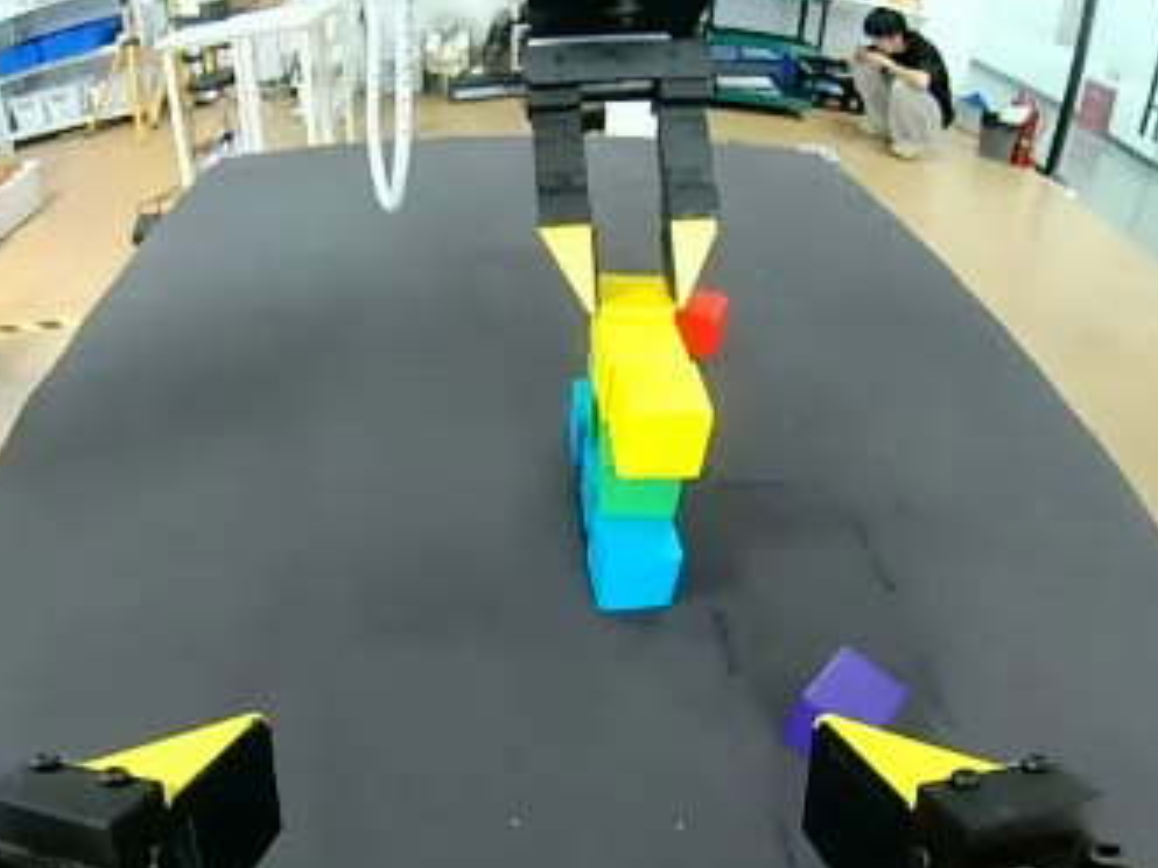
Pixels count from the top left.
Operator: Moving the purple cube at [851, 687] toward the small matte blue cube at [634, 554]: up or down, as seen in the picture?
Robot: Up.
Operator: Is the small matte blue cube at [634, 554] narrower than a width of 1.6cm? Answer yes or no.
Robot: No.
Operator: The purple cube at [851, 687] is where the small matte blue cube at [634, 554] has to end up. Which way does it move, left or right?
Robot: Right.
